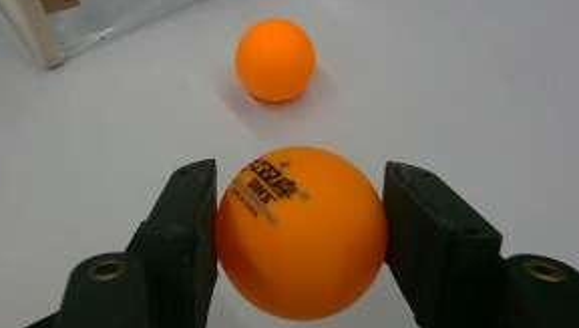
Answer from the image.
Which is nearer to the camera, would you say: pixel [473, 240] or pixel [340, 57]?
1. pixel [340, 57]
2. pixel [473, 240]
2.

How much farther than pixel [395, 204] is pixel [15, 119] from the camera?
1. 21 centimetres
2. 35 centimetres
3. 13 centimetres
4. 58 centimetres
3.

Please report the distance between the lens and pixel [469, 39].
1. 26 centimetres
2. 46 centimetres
1.

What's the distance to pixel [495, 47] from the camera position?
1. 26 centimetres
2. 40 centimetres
1.

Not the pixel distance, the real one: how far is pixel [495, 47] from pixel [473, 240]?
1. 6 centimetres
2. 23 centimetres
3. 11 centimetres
2.

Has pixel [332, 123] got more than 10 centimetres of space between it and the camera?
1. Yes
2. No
1.

